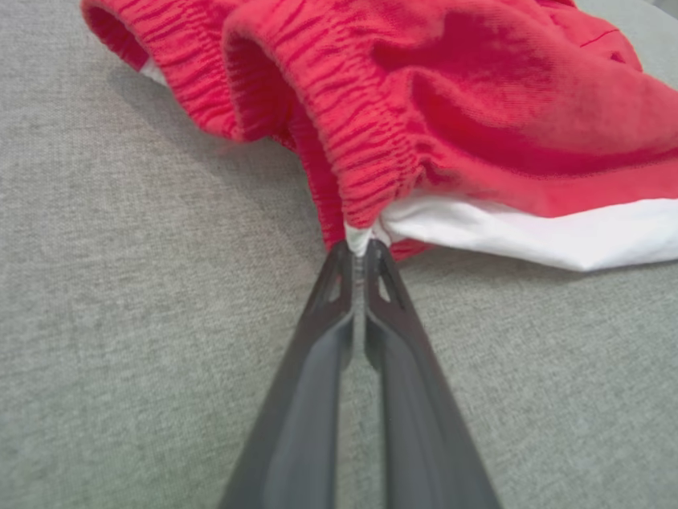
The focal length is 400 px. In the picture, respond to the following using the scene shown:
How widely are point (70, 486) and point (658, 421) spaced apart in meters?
0.166

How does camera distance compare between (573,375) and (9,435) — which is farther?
(573,375)

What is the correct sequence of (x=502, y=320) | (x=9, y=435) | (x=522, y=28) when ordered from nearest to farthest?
(x=9, y=435) < (x=522, y=28) < (x=502, y=320)

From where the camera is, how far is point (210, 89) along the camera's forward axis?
0.111 m

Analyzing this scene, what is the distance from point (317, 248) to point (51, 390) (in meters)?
0.073

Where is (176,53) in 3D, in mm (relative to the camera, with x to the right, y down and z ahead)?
(-46, -57, 107)

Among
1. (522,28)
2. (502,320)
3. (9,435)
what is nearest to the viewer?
(9,435)

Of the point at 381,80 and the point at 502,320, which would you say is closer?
the point at 381,80

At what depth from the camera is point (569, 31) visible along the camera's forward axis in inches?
6.97

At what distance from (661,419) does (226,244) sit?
0.152 meters

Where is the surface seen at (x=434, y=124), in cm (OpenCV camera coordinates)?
(2.7, -3.7, 10.8)

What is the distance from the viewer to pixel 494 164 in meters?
0.128

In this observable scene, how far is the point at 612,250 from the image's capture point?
141mm

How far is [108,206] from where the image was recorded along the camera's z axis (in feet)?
0.360

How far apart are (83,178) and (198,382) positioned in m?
0.068

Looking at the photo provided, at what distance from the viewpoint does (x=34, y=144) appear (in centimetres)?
11.4

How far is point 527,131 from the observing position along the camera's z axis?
0.120 m

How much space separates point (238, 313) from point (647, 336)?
144 mm

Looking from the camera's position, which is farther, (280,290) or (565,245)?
(565,245)

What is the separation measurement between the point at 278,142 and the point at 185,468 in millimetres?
100

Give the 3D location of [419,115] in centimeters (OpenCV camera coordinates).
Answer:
(2.1, -3.6, 9.9)

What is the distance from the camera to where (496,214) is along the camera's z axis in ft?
0.417

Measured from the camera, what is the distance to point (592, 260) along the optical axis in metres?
0.137
